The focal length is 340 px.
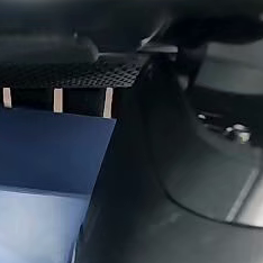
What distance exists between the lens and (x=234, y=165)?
5.6 cm

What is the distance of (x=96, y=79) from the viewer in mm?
87

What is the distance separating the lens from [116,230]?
0.07m

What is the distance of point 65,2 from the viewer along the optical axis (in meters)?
0.05

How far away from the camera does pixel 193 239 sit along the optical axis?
0.204 ft

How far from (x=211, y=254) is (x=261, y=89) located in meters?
0.03

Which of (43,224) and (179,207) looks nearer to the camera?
(179,207)

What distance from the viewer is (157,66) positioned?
2.54 inches

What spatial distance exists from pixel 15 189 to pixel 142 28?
0.06 m

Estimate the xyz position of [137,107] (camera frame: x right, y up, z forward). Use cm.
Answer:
(0.1, 0.4, 6.4)

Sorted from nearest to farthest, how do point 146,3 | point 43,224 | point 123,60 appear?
point 146,3
point 123,60
point 43,224

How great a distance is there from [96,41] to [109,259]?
0.144 ft

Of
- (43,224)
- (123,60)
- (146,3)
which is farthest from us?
(43,224)

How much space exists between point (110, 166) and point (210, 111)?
0.071 ft

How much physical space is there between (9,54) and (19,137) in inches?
1.76

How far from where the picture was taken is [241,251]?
0.06 m

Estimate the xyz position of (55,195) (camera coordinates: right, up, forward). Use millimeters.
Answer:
(-21, -17, 90)

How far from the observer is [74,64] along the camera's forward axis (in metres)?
0.07

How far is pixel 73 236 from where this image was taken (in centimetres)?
10.0

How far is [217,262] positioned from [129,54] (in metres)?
0.04

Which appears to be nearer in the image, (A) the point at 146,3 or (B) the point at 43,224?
(A) the point at 146,3

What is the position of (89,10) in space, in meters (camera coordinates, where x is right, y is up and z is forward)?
(-0.006, 0.018, 0.051)
